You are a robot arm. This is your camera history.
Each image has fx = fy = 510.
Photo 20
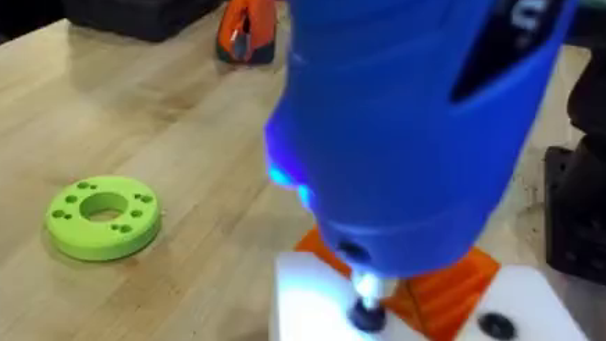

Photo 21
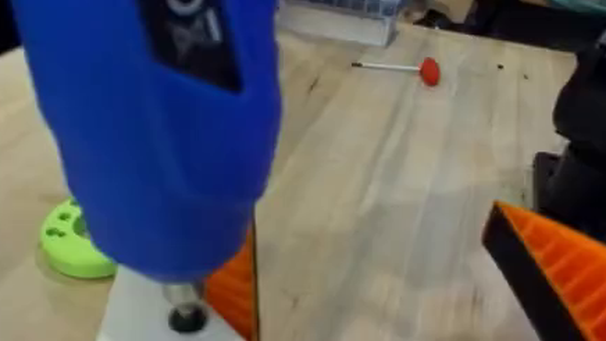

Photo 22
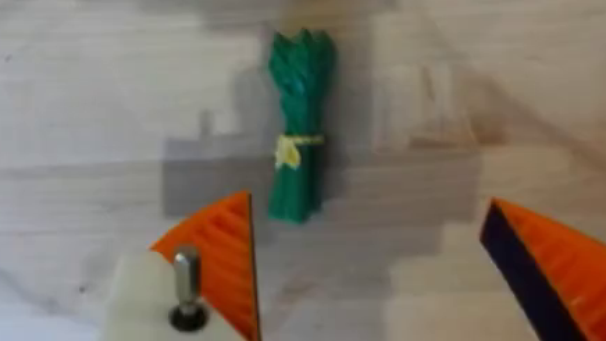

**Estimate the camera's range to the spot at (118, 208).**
11.0 inches

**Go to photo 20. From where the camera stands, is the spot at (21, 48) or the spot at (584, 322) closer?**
the spot at (584, 322)

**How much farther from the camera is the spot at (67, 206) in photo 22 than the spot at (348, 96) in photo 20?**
7.5 inches

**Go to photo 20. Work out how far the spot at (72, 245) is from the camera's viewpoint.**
14.1 inches

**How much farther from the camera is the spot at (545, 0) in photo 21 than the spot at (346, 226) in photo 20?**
65.0 inches

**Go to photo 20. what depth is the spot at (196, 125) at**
21.6 inches

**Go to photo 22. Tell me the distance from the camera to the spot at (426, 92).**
11.4 inches

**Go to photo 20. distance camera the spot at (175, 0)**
28.6 inches

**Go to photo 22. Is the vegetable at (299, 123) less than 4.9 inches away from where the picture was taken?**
no

